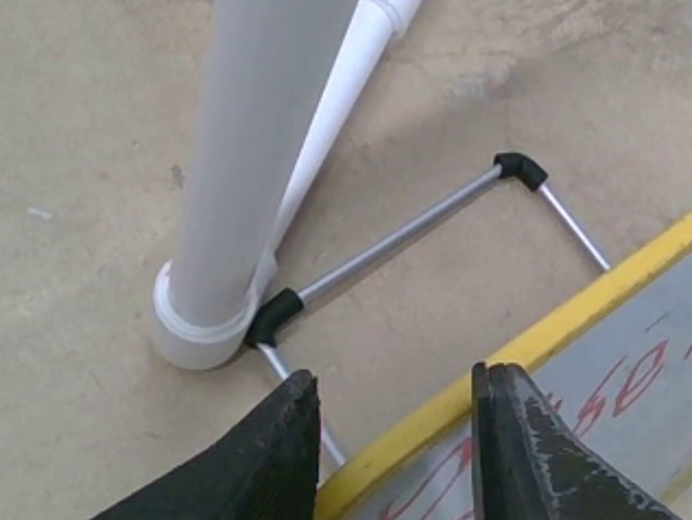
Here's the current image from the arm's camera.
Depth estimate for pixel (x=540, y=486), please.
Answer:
It's about 0.095 m away.
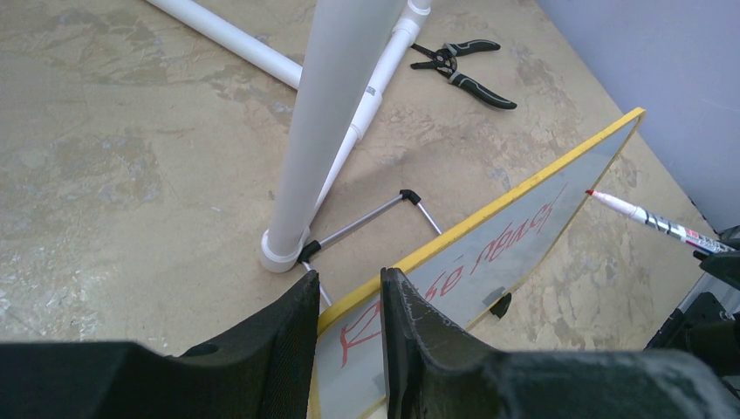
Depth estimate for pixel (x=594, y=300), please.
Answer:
It's about 0.469 m away.
